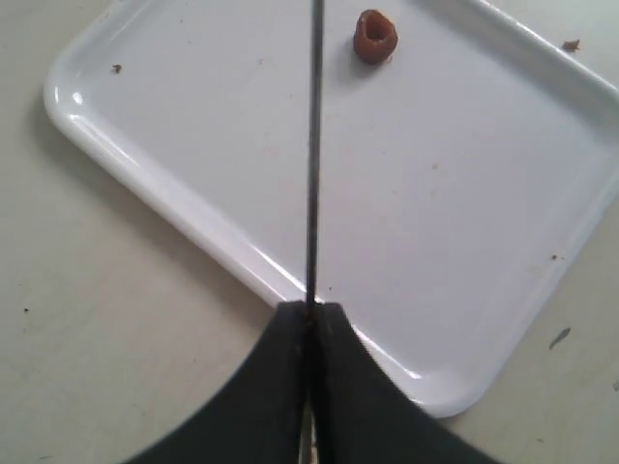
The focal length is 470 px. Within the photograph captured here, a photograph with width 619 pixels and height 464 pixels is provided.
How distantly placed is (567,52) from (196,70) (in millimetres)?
199

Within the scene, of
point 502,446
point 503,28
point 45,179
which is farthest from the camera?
point 503,28

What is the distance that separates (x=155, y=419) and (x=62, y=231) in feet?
0.323

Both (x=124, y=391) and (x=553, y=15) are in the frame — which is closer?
(x=124, y=391)

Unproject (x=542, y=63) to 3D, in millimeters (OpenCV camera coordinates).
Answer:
(125, -78, 256)

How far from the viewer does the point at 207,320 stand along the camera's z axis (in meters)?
0.222

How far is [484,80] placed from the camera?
0.831ft

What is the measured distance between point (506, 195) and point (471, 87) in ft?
0.198

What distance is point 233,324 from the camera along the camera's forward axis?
0.222 metres

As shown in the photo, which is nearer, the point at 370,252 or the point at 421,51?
the point at 370,252

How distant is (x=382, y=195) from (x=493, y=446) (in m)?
0.122

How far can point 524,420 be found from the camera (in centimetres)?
21.4

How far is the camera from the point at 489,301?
0.738 feet

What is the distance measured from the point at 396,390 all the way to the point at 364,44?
0.200 m

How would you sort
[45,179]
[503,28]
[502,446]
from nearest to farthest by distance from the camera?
1. [502,446]
2. [45,179]
3. [503,28]

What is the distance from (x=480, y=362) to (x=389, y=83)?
144 millimetres

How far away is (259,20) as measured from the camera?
0.853ft

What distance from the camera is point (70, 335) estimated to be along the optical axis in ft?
0.721

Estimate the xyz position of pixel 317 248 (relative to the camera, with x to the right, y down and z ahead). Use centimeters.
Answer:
(0.5, 1.9, 23.0)

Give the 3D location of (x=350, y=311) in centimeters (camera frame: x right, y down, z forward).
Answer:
(2.0, 4.7, 22.3)

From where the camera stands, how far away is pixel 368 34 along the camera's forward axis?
9.78 inches

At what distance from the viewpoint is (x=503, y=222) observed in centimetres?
23.4

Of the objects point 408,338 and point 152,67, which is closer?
point 408,338
